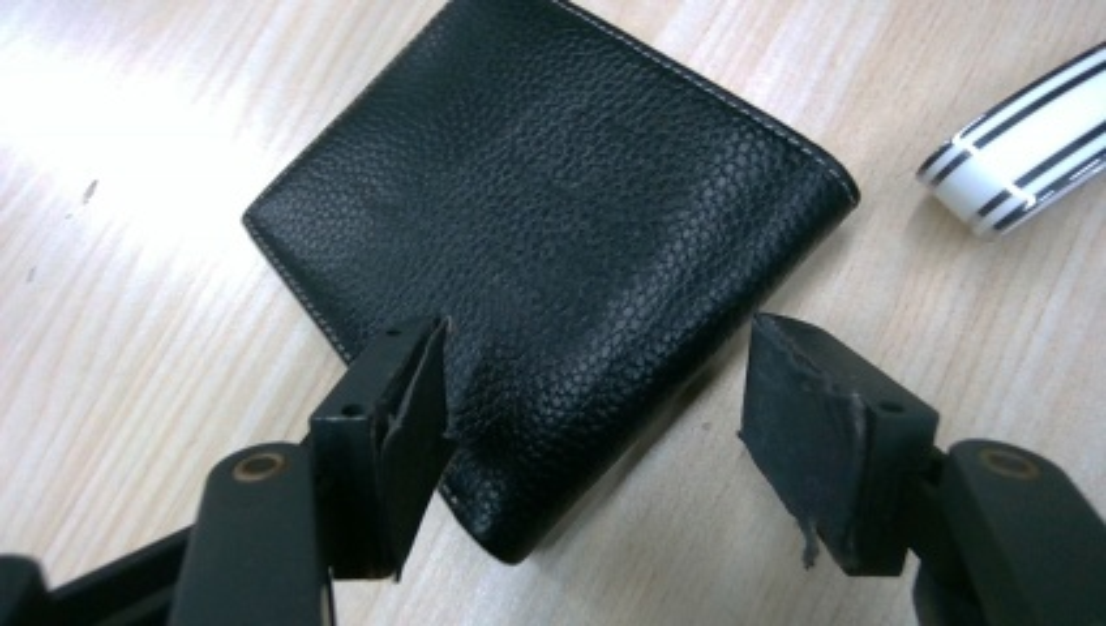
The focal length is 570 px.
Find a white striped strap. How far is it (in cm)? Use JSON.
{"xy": [1031, 136], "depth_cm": 9.0}
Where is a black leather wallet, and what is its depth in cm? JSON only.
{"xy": [562, 249], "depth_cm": 11.9}
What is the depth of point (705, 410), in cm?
11.3
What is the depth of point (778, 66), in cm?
13.0
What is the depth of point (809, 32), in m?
0.130
